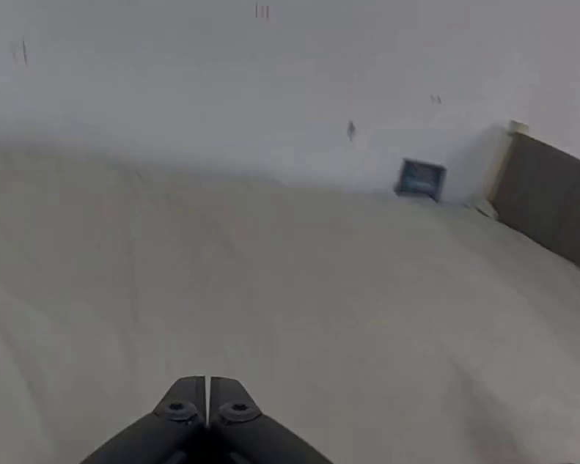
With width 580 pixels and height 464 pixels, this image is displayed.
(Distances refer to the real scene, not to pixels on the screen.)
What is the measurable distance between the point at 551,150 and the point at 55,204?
1361 millimetres

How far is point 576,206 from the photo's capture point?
1044mm

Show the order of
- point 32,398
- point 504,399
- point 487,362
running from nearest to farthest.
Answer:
point 32,398, point 504,399, point 487,362

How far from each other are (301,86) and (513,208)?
2.630 feet

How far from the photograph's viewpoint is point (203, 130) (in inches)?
44.21

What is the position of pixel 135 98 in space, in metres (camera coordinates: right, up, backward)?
(-0.411, 0.361, -1.031)

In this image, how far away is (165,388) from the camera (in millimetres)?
412

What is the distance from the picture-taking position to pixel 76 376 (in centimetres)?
38.0

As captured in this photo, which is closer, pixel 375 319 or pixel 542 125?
pixel 375 319

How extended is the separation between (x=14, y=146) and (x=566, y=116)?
195.3cm

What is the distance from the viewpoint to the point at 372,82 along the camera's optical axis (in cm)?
118.8

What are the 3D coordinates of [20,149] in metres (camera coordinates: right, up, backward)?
(-0.682, 0.206, -0.898)

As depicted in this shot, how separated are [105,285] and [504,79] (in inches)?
55.53

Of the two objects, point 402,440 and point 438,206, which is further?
point 438,206

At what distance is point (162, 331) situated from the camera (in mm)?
486

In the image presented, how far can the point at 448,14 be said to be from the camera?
1146 millimetres

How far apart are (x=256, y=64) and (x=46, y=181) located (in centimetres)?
64.0

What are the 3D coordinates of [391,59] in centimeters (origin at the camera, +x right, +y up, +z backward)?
(32.0, 50.5, -116.9)

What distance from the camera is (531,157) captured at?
1235mm

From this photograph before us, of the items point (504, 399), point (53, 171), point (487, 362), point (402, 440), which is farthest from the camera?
point (53, 171)

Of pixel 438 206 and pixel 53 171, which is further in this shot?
pixel 438 206

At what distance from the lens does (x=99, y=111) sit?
3.343 ft

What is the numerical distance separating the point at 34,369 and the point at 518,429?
61.7cm
